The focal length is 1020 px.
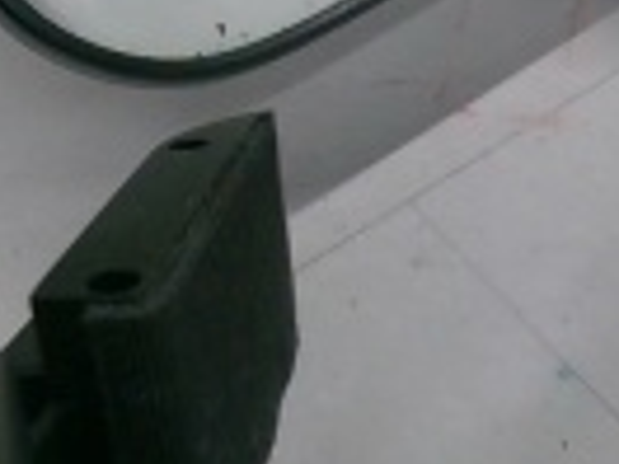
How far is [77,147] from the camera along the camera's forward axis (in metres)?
0.20

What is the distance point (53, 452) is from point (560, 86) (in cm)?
13.8

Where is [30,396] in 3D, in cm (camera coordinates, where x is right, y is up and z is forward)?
(-2.1, -1.3, 8.6)

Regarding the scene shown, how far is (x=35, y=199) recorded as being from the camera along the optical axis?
19.1 cm

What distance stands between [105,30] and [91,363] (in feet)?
0.28

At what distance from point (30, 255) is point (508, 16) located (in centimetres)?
10.0

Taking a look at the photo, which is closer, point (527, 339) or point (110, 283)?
point (110, 283)

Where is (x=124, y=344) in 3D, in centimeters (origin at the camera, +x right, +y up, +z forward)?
(-1.3, -0.8, 8.0)

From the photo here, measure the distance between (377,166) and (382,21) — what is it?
1.47 inches

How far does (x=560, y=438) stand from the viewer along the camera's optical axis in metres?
0.15

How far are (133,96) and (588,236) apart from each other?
0.09 metres

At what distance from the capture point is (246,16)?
16.5 centimetres

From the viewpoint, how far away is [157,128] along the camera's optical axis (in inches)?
7.79

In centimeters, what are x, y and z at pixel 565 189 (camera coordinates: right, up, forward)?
(4.6, 0.8, 17.9)

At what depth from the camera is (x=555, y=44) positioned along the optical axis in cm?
20.0

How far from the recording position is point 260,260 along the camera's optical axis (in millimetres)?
104

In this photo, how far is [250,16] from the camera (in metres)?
0.17

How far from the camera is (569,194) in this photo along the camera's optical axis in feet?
0.58

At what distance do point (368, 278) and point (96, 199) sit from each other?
0.05m
